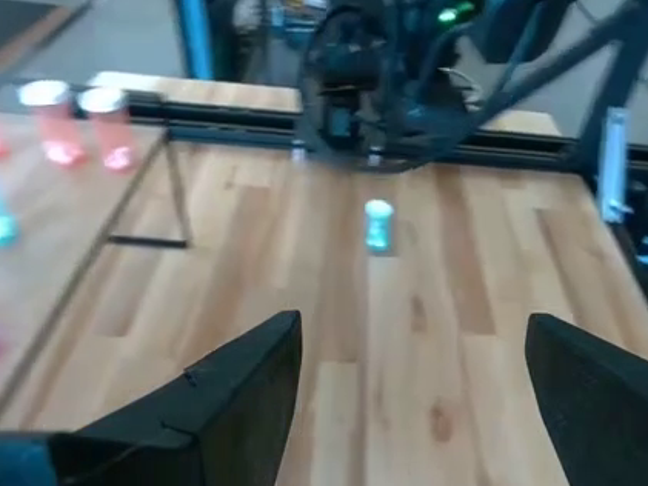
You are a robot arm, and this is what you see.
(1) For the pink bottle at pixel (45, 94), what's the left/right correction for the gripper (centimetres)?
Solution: Roughly 25.8 centimetres to the left.
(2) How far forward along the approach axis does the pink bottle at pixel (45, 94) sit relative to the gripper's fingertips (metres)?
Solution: Still 0.285 metres.
